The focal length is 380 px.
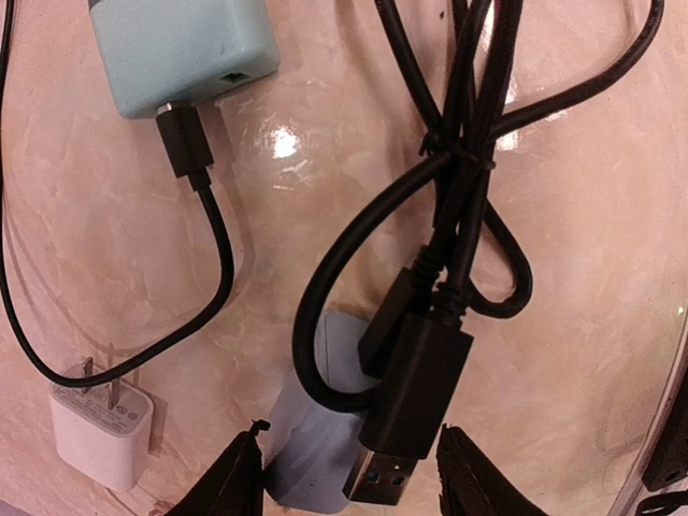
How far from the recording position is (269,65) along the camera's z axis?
0.270 feet

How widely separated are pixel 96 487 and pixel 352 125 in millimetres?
242

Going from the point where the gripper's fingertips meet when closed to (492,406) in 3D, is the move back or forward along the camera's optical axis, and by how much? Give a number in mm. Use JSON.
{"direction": "forward", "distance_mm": 29}

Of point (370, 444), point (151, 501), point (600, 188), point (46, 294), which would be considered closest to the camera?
point (370, 444)

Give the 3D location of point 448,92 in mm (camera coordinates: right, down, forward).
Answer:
(26, -41, 86)

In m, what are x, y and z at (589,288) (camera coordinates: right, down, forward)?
(0.080, 0.010, 0.107)

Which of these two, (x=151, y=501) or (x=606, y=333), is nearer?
(x=606, y=333)

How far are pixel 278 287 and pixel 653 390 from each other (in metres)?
0.16

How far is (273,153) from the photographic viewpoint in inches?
3.95

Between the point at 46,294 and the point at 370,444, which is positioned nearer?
the point at 370,444

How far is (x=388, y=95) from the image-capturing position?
0.09 metres

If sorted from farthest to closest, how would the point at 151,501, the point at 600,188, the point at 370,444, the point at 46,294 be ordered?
the point at 151,501 → the point at 46,294 → the point at 600,188 → the point at 370,444

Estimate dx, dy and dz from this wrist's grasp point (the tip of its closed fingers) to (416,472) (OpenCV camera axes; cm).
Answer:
(2.8, 3.6, 4.2)

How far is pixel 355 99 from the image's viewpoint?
9.4 cm

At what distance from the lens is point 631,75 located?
8.4cm

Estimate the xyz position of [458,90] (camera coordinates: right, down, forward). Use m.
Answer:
(0.028, -0.041, 0.085)

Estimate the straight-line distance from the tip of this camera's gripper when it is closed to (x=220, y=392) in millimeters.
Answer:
58

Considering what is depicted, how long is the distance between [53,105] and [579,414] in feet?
0.75

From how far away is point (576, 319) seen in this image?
0.363ft

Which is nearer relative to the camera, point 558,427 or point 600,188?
point 600,188

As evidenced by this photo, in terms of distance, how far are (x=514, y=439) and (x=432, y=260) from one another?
0.10 metres

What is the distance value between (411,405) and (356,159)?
0.208ft

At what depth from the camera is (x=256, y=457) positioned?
88mm

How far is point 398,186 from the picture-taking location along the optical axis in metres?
0.08

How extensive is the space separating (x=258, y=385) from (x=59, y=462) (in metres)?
0.17

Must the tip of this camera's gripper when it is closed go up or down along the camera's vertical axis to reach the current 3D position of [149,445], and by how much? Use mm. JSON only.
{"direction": "down", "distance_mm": 35}

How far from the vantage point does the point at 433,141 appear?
0.303 ft
